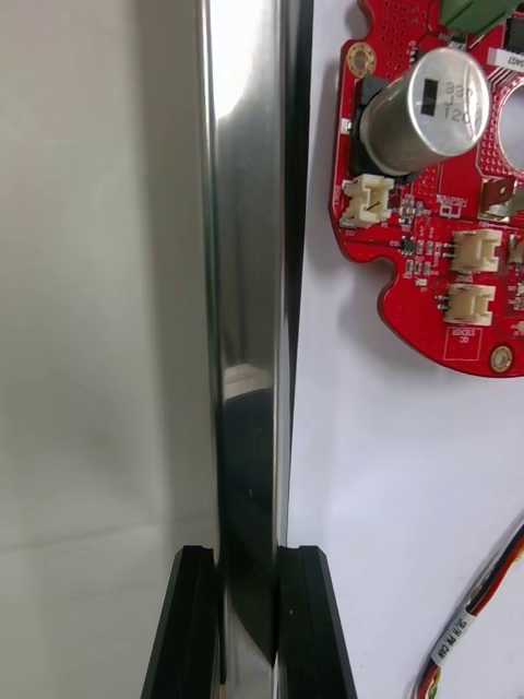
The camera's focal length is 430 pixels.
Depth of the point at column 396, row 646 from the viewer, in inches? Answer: About 6.5 inches.
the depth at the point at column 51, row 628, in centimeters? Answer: About 12.8 centimeters.
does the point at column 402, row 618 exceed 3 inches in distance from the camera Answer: Yes.
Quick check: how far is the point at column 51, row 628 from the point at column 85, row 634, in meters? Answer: About 0.010 meters.
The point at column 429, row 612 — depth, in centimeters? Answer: About 16.4 centimeters.
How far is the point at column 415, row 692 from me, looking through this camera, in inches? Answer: About 6.9 inches.
